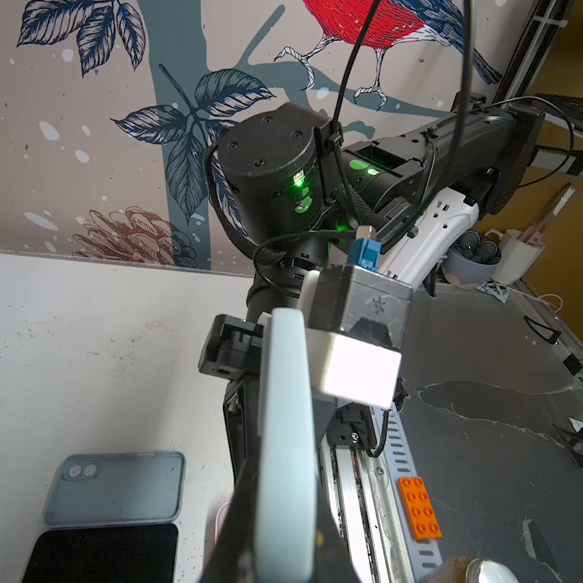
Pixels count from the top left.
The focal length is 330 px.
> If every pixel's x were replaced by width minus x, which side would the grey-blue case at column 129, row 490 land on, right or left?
Right.
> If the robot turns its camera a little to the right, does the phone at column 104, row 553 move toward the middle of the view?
No.
